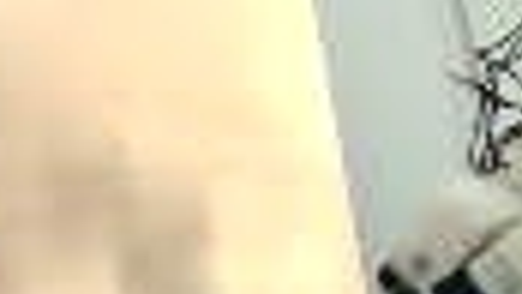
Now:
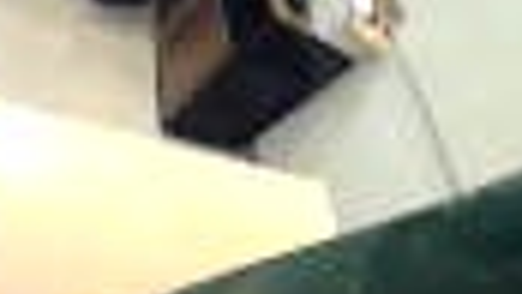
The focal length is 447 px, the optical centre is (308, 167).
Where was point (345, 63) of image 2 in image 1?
out of view
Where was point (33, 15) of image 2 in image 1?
out of view
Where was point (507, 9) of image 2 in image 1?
out of view
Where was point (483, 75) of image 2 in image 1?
out of view
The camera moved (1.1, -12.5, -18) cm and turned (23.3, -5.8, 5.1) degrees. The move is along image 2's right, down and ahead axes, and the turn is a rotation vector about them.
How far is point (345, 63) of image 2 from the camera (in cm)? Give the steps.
In image 1: out of view, so can't triangulate
Depth ≈ 168.1 cm
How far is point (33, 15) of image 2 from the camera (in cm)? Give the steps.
In image 1: out of view, so can't triangulate
Depth ≈ 151.1 cm
